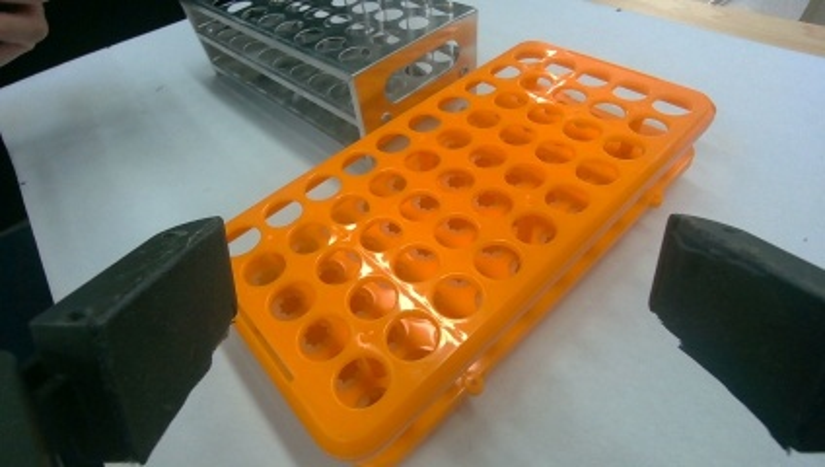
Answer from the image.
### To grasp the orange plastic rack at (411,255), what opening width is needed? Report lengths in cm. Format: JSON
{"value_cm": 12}

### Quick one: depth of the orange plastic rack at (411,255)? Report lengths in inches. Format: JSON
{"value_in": 7}

